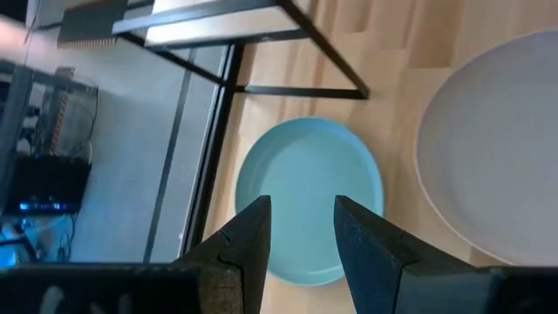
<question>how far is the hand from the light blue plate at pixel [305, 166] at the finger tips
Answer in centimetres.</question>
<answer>22.9 cm</answer>
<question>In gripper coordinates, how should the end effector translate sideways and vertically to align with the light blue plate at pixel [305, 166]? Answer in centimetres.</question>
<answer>1.8 cm right / 6.8 cm down</answer>
